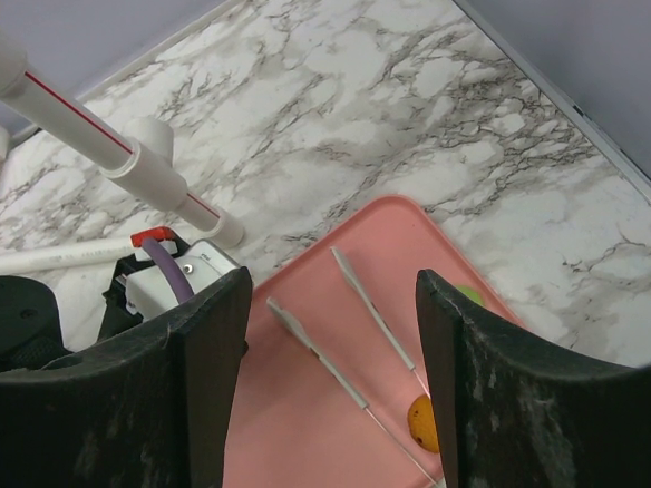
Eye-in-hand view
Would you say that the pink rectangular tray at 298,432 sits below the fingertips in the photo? Yes.
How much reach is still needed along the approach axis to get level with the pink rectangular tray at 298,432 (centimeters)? Close to 2.3 cm.
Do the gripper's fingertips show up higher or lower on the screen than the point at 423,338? The gripper's fingertips are higher in the photo.
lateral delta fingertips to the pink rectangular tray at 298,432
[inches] Close to 1.5 in left.
